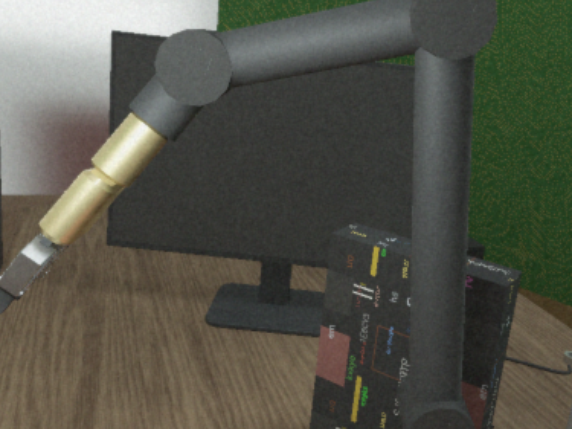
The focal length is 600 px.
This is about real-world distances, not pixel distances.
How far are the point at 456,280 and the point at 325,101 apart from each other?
0.548 m

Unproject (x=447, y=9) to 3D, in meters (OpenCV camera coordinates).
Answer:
(0.124, -0.157, 0.439)

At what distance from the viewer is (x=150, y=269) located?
126.7 cm

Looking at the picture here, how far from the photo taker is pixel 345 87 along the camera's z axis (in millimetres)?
990

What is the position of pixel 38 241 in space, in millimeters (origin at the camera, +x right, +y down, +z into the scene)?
(-203, 22, 524)

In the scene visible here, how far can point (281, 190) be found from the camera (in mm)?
1053

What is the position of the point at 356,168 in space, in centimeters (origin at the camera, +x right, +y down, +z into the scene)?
(12.3, -8.0, 102.9)

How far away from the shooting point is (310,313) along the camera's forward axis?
110.4 centimetres

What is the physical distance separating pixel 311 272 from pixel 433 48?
903mm

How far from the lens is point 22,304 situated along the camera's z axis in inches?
42.87

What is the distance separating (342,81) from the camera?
0.987 meters

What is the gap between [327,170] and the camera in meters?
1.035

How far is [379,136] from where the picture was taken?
100.8cm

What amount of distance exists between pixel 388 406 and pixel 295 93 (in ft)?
1.754

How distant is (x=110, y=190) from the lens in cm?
52.5
